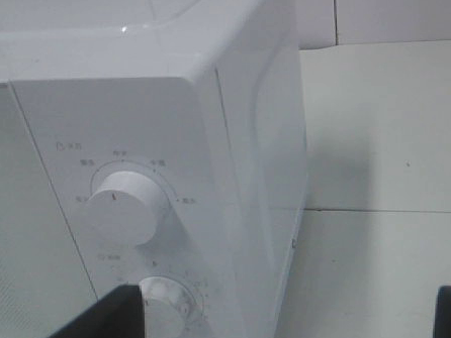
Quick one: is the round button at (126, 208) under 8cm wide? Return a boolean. True
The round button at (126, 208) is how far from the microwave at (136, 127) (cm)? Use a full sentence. Taking depth into account, the microwave at (136, 127) and the round button at (126, 208) are 4.1cm apart.
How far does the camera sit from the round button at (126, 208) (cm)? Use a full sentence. From where the picture was taken, the round button at (126, 208) is about 25.4cm away.
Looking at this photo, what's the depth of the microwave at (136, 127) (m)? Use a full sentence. The z-distance from the camera to the microwave at (136, 127) is 0.247m.
